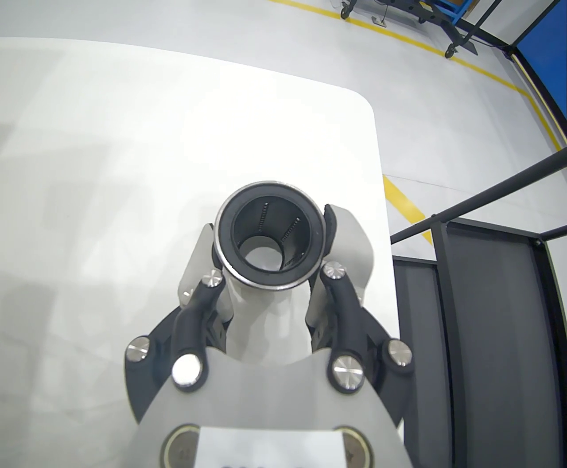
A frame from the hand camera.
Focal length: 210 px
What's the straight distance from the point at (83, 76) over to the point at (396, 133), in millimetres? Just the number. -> 1375
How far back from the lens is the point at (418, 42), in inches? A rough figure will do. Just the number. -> 64
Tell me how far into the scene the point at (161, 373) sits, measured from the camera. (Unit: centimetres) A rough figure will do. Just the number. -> 7
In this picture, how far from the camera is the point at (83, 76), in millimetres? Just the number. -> 182
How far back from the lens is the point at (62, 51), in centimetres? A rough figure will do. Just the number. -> 19
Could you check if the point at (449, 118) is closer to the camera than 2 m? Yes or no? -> Yes
